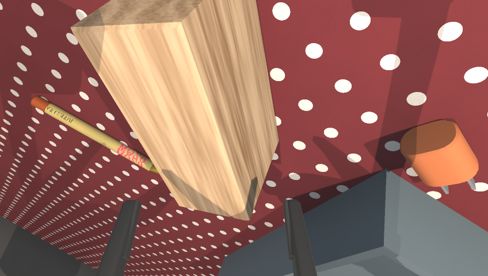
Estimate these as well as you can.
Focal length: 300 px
<question>How far is the block at pixel x=190, y=94 from where the fingertips are?</question>
<answer>About 2.0 inches</answer>
<question>To center the gripper on the pen at pixel x=93, y=133, go left or right?</question>
<answer>Left</answer>
<question>Measured only along the gripper's pointing direction, how far away from the fingertips is the charger at pixel x=439, y=154?</question>
<answer>About 0.8 inches</answer>
<question>How far forward along the tool axis does the pen at pixel x=93, y=133 sit relative to the gripper's fingertips?</question>
<answer>About 4.5 inches</answer>
<question>Measure the gap from the fingertips to pixel x=464, y=35.</question>
<answer>About 4.9 inches</answer>
<question>depth from camera for pixel x=27, y=38</question>
<answer>About 8.6 inches</answer>
<question>How far apart are the jaw tips and pixel x=222, y=204?</question>
<answer>About 1.1 inches</answer>
